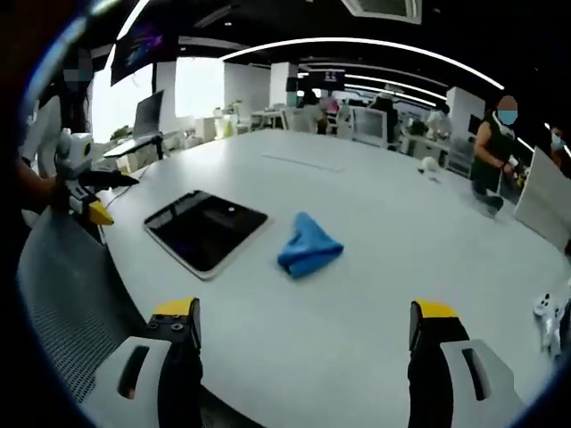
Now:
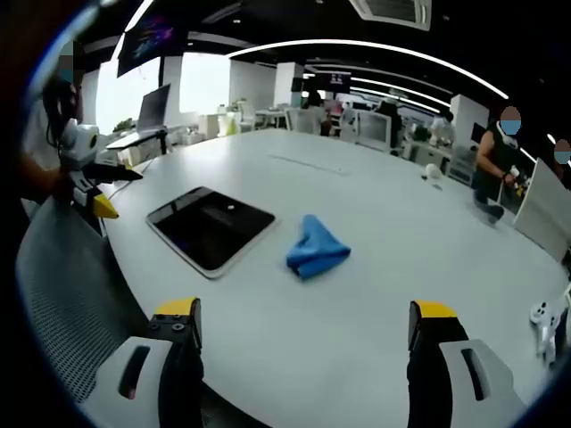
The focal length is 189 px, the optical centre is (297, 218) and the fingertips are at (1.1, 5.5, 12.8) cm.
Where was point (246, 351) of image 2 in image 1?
[240, 350]
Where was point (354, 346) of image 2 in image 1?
[349, 344]
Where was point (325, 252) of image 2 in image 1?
[317, 250]
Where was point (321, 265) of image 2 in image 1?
[314, 263]
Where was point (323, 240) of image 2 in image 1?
[315, 237]
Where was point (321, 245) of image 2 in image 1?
[313, 243]
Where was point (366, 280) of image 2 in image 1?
[360, 277]
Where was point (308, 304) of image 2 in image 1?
[301, 302]
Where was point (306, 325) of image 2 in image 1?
[299, 324]
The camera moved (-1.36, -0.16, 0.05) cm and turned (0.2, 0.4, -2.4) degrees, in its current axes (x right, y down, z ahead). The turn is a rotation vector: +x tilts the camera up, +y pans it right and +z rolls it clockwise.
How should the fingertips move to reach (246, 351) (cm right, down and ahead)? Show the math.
In image 1: (240, 350)
Lens distortion: too large to triangulate
Depth ≈ 14.5 cm
Right of the camera ≈ -5.0 cm
Down from the camera ≈ 13.0 cm
From the fingertips = (right, down, depth) − fingertips = (-5.0, 13.0, 14.5) − (1.1, 5.5, 12.8) = (-6.1, 7.5, 1.7) cm
If I closed now, would that point be between the fingertips? no
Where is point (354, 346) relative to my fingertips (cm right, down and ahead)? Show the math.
In image 1: (349, 344)
Lens distortion: too large to triangulate
Depth ≈ 15.7 cm
Right of the camera ≈ 6.0 cm
Down from the camera ≈ 13.4 cm
From the fingertips = (right, down, depth) − fingertips = (6.0, 13.4, 15.7) − (1.1, 5.5, 12.8) = (4.9, 7.9, 2.9) cm
If I closed now, would that point be between the fingertips? no
